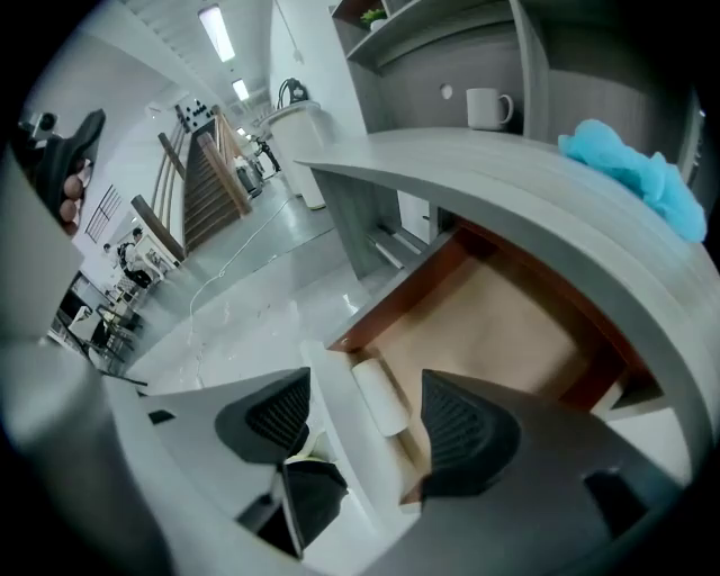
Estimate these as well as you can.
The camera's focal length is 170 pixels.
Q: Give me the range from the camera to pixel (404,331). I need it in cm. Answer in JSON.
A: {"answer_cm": 20.4}
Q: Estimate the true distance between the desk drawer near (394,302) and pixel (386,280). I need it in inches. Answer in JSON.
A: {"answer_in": 33.4}
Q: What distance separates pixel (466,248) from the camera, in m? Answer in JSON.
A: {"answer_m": 0.171}
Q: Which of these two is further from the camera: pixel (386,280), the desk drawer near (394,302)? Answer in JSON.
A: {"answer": "pixel (386,280)"}
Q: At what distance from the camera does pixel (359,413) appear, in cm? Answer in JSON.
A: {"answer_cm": 15.4}
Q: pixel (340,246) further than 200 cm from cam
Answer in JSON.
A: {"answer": false}
